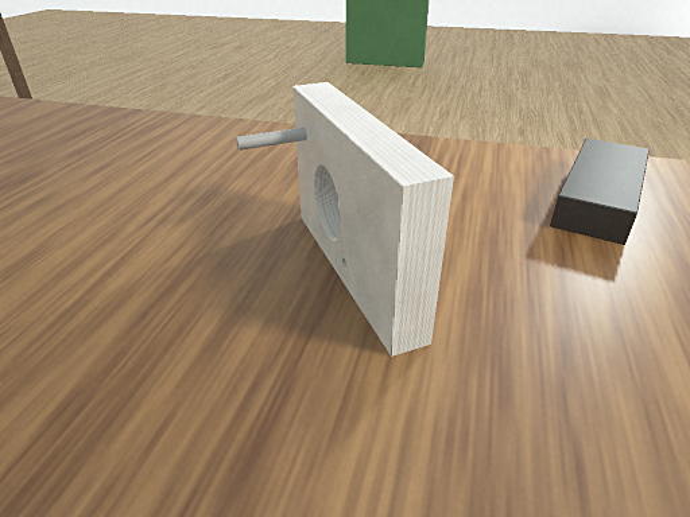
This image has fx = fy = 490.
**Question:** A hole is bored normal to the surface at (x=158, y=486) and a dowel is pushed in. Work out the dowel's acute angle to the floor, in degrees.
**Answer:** 90

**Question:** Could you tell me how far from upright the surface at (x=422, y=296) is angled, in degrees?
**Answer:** 0

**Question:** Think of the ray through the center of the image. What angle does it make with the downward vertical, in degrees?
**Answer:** 55

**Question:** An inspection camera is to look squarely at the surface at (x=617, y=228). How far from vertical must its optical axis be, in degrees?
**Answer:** 90

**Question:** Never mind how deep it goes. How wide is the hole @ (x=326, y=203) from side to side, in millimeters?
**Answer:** 46

